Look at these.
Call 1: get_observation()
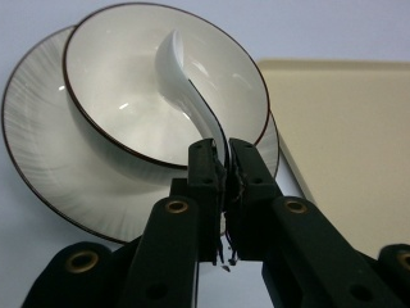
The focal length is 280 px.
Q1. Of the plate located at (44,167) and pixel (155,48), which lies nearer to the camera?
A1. the plate located at (44,167)

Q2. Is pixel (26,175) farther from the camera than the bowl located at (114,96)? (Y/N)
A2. N

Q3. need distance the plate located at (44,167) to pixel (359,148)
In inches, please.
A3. 11.2in

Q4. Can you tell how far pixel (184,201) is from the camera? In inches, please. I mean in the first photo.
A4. 2.9in

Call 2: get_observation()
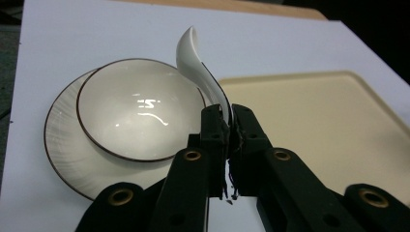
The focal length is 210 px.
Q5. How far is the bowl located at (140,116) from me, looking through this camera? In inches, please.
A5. 9.6in

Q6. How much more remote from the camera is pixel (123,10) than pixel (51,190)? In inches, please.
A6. 7.2in

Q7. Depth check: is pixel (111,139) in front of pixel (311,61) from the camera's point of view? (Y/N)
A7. Y

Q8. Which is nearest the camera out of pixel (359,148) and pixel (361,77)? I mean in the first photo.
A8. pixel (359,148)

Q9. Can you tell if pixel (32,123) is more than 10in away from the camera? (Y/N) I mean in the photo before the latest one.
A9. N

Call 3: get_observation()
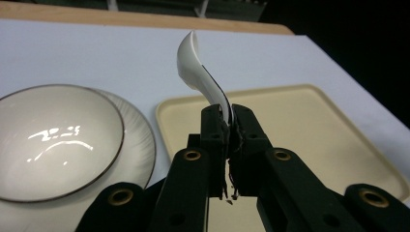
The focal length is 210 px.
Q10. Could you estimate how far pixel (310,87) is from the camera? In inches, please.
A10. 18.4in

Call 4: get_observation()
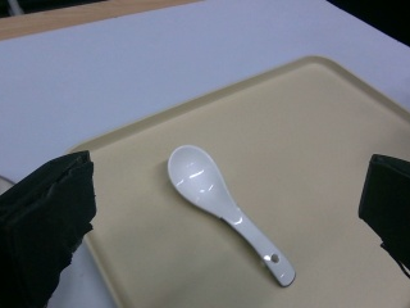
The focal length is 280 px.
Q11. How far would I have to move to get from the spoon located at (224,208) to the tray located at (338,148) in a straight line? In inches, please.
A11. 6.2in

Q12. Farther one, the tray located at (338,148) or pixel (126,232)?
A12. the tray located at (338,148)

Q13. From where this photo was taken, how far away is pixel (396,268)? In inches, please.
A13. 8.9in

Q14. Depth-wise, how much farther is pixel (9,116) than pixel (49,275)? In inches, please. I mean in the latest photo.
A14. 8.2in

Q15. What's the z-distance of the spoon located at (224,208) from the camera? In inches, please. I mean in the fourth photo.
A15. 9.0in

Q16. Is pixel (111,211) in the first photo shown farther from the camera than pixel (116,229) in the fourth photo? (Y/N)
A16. N

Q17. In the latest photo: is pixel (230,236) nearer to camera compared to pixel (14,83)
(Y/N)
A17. Y

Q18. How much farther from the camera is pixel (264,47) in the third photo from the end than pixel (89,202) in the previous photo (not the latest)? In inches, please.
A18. 9.4in

